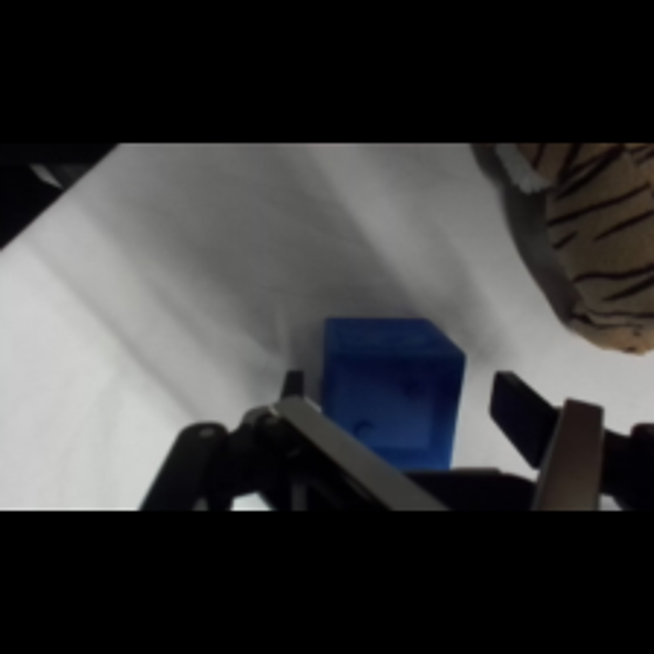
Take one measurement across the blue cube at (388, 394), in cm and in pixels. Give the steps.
Actual size ≈ 5.6 cm
Endpoints: (325, 392), (459, 398)
Apparent size = sqrt((459 - 325)^2 + (398 - 392)^2) = 134 px
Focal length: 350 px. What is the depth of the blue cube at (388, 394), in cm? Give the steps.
Distance = focal length * actual size / apparent size = 350 * 5.6 / 134 = 14.6 cm
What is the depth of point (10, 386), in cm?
19.0
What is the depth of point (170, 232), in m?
0.171
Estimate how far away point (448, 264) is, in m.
0.179
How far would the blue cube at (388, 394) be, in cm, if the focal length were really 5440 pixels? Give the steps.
Distance = focal length * actual size / apparent size = 5440 * 5.6 / 134 = 227.3 cm
